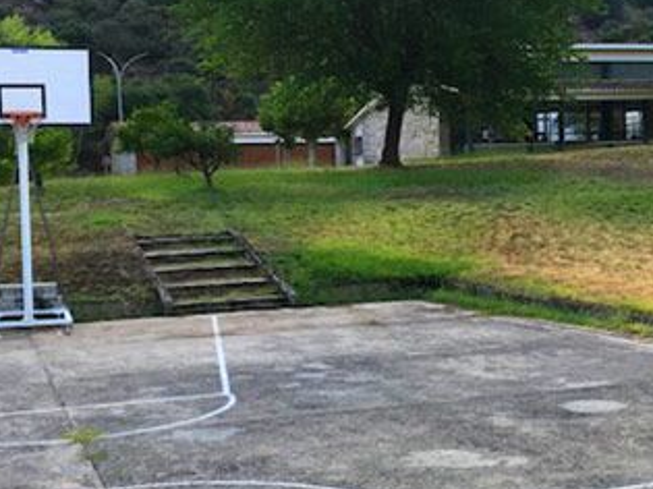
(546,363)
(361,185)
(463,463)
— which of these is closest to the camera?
(463,463)

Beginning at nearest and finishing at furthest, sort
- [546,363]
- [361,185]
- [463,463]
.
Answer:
[463,463] < [546,363] < [361,185]

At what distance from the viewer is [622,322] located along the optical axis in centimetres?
1094

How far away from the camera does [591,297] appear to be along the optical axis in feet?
39.9

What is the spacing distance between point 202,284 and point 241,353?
4.38m

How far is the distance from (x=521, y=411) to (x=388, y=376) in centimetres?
166

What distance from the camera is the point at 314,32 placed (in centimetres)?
2682

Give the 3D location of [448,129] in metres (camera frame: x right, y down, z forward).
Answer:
(4.70, -4.40, 44.04)

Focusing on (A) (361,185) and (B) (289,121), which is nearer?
(A) (361,185)

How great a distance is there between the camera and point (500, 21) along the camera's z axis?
1041 inches

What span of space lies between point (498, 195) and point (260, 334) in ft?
37.2

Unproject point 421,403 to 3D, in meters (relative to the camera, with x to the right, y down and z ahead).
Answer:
(0.63, 1.04, 7.45)

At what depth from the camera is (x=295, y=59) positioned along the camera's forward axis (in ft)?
90.5

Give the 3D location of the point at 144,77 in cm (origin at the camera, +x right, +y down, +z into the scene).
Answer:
(-1090, -996, 6973)

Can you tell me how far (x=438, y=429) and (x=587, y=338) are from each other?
4012 millimetres

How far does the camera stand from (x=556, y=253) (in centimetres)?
1568

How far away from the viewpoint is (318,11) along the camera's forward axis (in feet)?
84.8

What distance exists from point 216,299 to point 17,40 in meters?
29.4

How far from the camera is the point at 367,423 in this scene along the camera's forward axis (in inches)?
270

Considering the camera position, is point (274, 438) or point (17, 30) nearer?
point (274, 438)

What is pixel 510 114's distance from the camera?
1137 inches

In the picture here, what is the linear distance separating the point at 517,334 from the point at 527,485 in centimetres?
542

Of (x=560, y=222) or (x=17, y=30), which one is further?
(x=17, y=30)
